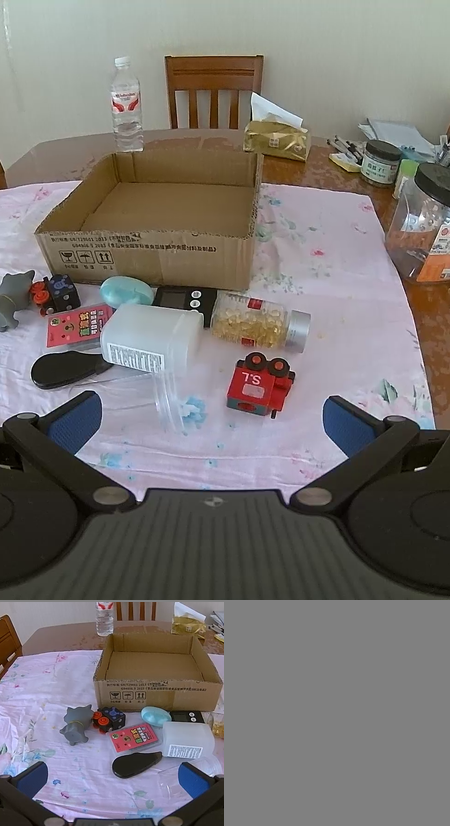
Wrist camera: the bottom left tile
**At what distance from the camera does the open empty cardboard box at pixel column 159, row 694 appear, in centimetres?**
37.3cm

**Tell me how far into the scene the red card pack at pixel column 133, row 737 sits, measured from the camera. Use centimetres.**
35.3cm

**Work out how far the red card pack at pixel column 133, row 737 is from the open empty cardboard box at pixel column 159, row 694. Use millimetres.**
96mm

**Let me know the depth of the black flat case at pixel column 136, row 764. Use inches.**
12.3in

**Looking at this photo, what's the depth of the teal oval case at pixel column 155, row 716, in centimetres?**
36.0cm

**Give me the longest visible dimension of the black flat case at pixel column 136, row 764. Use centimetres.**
8.5cm

